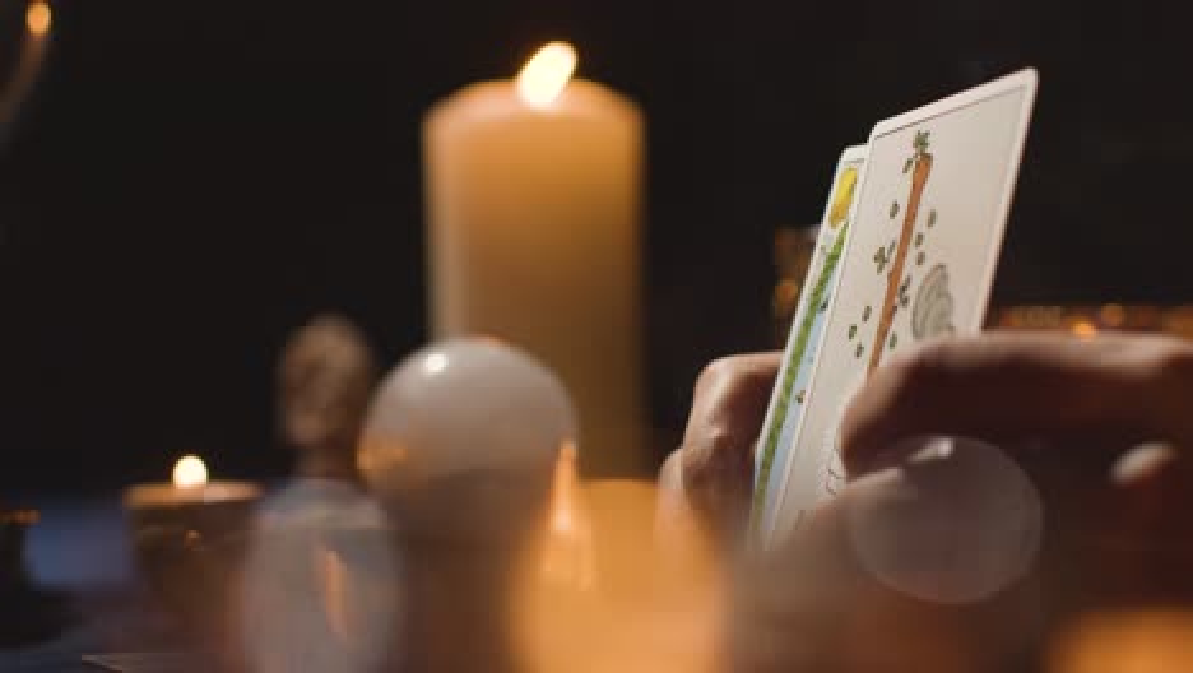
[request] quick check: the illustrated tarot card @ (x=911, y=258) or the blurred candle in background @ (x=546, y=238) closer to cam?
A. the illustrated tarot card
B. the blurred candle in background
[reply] A
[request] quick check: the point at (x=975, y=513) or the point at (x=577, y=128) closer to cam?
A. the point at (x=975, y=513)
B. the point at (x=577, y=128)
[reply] A
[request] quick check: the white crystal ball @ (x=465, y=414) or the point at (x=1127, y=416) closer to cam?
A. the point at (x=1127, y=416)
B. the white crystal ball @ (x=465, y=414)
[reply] A
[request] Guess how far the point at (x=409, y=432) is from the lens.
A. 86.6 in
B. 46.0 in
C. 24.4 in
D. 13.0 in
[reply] C
